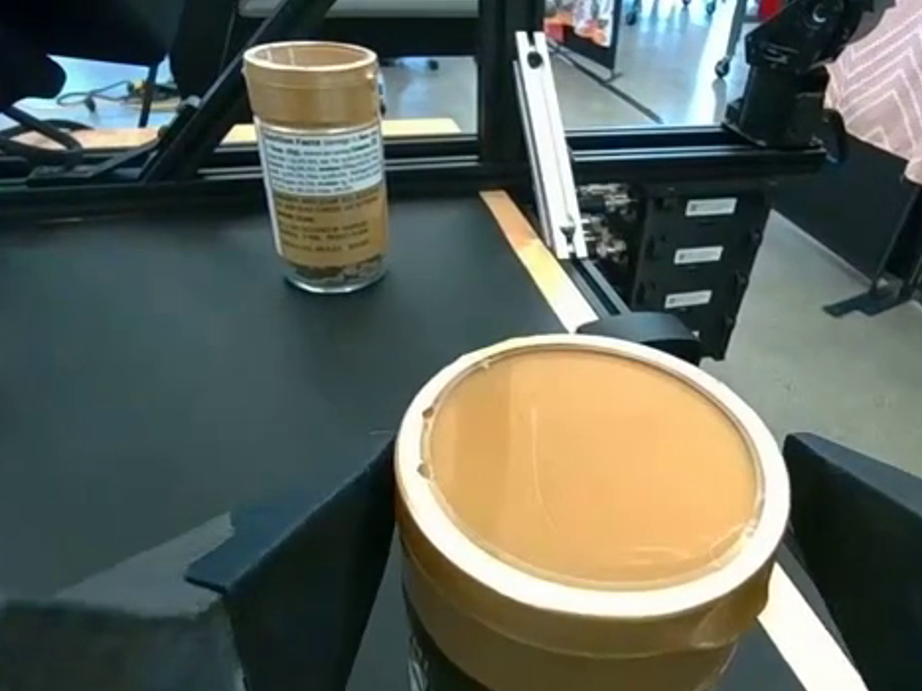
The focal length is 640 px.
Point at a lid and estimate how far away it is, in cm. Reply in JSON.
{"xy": [585, 453], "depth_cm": 9.5}
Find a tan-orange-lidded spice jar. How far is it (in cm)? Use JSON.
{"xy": [312, 77], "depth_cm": 27.3}
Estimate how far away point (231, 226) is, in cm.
38.8
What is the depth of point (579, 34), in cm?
426.6
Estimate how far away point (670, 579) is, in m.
0.078
